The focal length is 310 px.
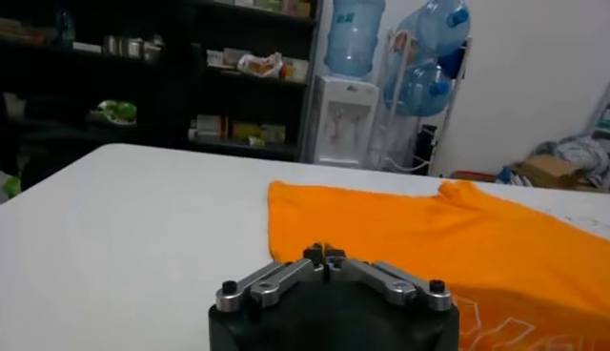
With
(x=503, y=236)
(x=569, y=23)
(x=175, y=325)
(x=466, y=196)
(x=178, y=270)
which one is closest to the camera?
(x=175, y=325)

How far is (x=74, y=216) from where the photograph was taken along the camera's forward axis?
36.1 centimetres

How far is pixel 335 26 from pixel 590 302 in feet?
5.102

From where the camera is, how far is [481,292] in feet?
1.025

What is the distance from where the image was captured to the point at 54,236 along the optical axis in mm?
326

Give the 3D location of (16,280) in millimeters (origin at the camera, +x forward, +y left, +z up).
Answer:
(266, 250, -88)

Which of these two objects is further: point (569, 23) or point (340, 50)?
point (569, 23)

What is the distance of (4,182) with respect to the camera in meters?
1.448

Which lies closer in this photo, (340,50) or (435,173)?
(340,50)

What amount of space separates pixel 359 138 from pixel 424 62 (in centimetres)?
53.3

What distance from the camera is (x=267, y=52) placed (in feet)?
5.942

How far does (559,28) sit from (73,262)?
2.699 m

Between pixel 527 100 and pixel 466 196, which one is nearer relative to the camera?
pixel 466 196

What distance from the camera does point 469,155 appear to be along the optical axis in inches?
89.21

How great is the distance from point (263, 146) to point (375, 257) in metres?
1.443

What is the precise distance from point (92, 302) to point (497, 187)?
725 mm

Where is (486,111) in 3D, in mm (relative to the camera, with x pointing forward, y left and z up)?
(2145, -1233, 463)

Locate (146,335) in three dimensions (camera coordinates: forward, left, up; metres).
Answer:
(0.237, 0.124, -0.120)

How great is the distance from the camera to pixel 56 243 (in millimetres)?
316

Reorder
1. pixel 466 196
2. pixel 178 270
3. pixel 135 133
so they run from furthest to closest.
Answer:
pixel 135 133 > pixel 466 196 > pixel 178 270

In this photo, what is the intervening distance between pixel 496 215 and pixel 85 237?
0.591 meters

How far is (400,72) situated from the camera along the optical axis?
5.329 feet

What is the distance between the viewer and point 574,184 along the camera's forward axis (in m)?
2.003
